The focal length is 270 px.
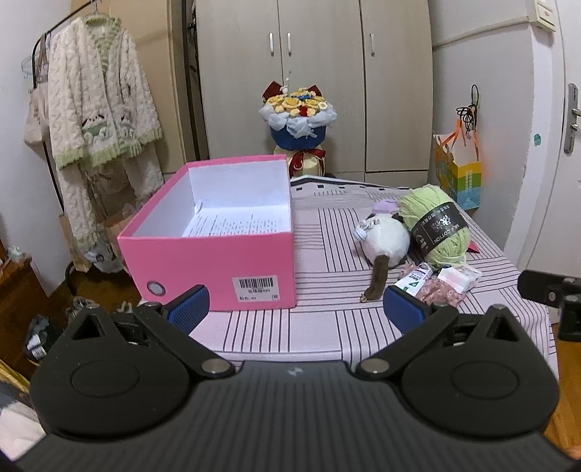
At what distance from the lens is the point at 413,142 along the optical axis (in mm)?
1152

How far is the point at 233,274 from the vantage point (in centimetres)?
28.4

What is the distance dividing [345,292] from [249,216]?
259 mm

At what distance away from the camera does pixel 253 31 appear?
901 millimetres

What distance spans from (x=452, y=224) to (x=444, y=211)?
0.02 m

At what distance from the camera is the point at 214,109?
1049mm

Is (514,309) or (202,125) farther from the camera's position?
(202,125)

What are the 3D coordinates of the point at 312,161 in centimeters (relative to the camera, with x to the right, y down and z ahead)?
(7.2, -23.0, 97.3)

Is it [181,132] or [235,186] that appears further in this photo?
[181,132]

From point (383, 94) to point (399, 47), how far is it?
248 mm

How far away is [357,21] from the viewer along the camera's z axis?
2.915 feet

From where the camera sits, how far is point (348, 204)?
1.843ft

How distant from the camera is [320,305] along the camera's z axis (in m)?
0.32

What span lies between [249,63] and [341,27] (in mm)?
419

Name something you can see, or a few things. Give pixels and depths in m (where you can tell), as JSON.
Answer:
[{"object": "tissue pack", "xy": [459, 278], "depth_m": 0.283}, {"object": "pink floral cloth", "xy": [441, 291], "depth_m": 0.269}, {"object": "open pink box", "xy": [224, 254], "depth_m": 0.271}, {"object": "black band", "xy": [436, 222]}]

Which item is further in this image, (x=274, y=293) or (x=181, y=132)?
(x=181, y=132)

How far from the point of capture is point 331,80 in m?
1.02

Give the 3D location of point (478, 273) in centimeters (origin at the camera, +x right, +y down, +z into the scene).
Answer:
(26.0, 6.9, 31.1)
